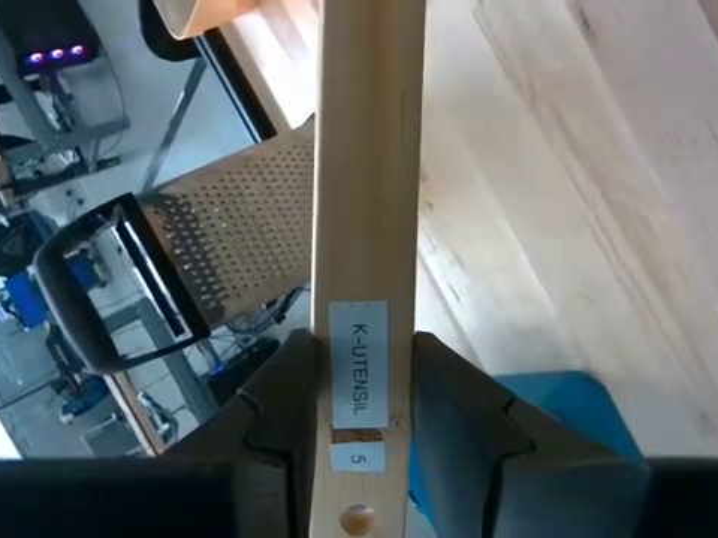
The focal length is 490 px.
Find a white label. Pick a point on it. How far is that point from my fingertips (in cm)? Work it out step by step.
Where the fingertips would meet: at (374, 357), depth ≈ 11.0 cm
White label: at (358, 319), depth ≈ 9.7 cm
Ahead = object depth - fingertip depth = 9.7 - 11.0 = -1.3 cm
Right of the fingertips ≈ -0.4 cm
Down from the fingertips ≈ -1.0 cm
Straight-line distance = √(ahead² + right² + down²) = √((-1.3)² + (-0.4)² + (-1.0)²) = 1.7 cm
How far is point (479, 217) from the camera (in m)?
0.330
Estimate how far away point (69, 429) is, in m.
3.534
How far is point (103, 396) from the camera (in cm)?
360.8
